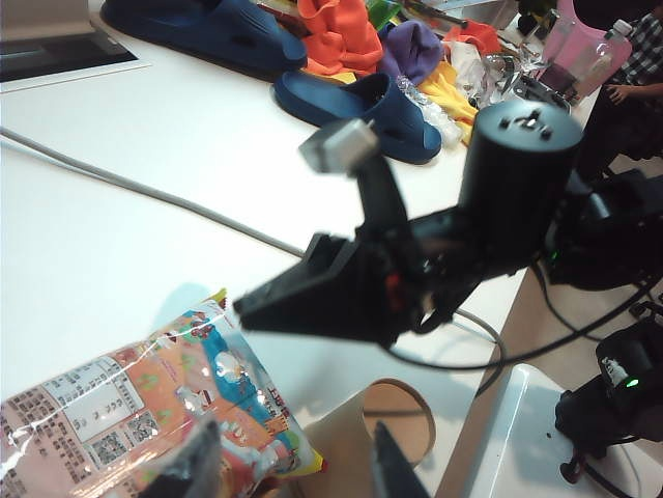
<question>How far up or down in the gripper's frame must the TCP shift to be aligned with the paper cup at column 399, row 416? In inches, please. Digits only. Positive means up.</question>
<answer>-6.2</answer>
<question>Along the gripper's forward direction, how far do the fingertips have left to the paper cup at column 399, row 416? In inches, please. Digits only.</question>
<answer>5.7</answer>
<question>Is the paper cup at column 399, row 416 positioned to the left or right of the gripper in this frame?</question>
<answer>right</answer>
